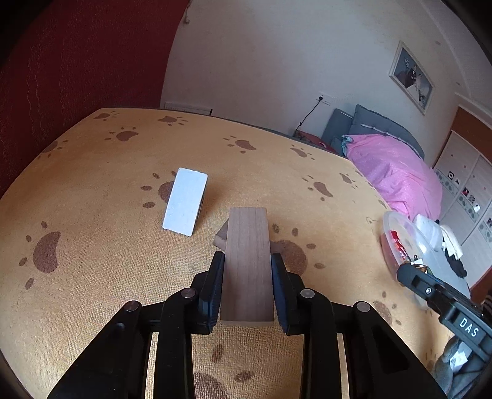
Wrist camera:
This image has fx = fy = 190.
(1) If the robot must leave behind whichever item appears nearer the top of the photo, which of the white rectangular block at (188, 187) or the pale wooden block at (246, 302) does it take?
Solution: the pale wooden block
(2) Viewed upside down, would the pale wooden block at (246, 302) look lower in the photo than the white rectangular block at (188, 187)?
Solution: no
